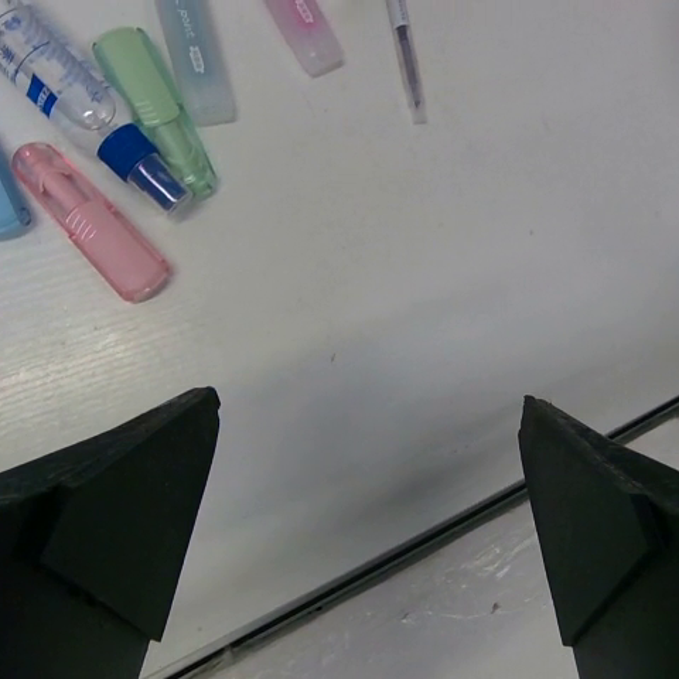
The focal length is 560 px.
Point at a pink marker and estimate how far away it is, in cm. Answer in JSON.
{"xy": [106, 236], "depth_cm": 25.5}
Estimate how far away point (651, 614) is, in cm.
7.4
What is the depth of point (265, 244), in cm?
29.0
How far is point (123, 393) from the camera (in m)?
0.266
